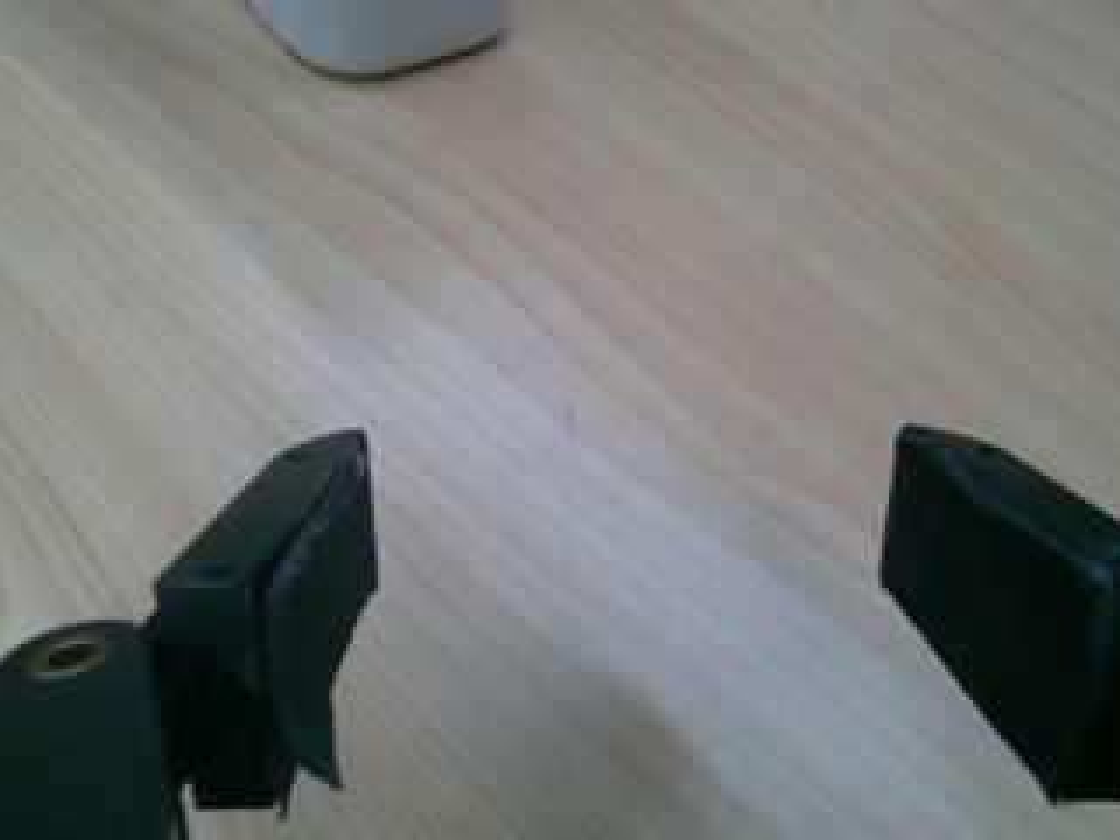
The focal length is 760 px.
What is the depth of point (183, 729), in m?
0.06
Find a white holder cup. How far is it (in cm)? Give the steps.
Position in the image: (348, 47)
Endpoints: (278, 38), (498, 38)
Apparent span = 498 - 278 = 220 px
Real span: about 6.0 cm
Depth = focal length * real span / apparent span = 760 * 6.0 / 220 = 20.7 cm
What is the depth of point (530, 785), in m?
0.13
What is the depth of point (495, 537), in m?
0.15
